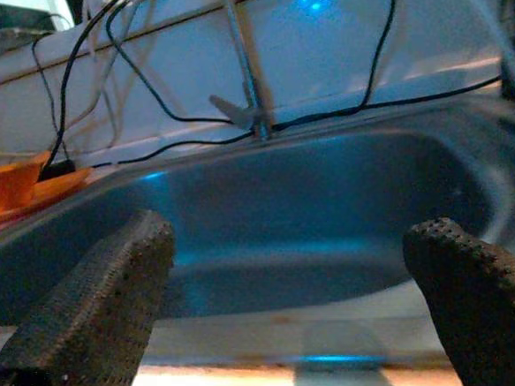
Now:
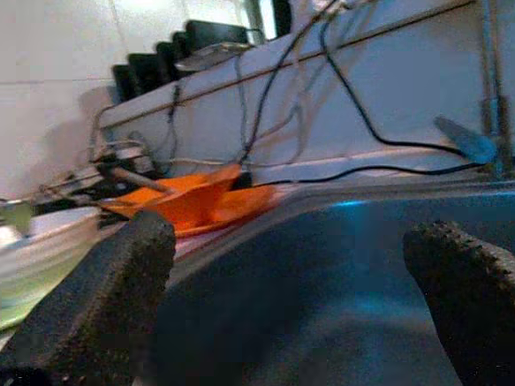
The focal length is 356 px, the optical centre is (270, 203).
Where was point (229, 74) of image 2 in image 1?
[28, 62]
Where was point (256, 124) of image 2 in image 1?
[63, 112]
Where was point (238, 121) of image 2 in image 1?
[49, 109]
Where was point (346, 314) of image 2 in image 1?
[170, 269]
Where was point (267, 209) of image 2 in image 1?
[82, 189]
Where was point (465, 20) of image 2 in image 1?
[223, 19]
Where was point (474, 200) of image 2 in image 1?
[247, 158]
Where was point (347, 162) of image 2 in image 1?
[160, 140]
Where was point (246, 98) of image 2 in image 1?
[51, 86]
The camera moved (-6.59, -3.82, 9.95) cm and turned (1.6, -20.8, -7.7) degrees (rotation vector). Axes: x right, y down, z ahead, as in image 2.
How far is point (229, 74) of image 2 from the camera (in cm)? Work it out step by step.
Match in image 1: (28, 62)
Lens distortion: small
With the camera's turn undone = (28, 62) rotated by (-1.6, 20.8, 7.7) degrees = (202, 74)
Disparity in x = 202 - 229 = -27 px
Pixels from centre = 202 - 270 = -68 px
Depth = (focal length · move right - pixels from centre · move ahead) / disparity = (356 · (-6.59) - (-68) · 9.95) / (-27) = (-2346.04 - (-676.6)) / (-27) = -1669.44 / (-27) = 61.8 cm
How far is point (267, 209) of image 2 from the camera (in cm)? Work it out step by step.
Match in image 1: (82, 189)
Lens distortion: small
With the camera's turn undone = (82, 189) rotated by (-1.6, 20.8, 7.7) degrees = (228, 186)
Disparity in x = 228 - 267 = -39 px
Pixels from centre = 228 - 270 = -42 px
Depth = (focal length · move right - pixels from centre · move ahead) / disparity = (356 · (-6.59) - (-42) · 9.95) / (-39) = (-2346.04 - (-417.9)) / (-39) = -1928.14 / (-39) = 49.4 cm
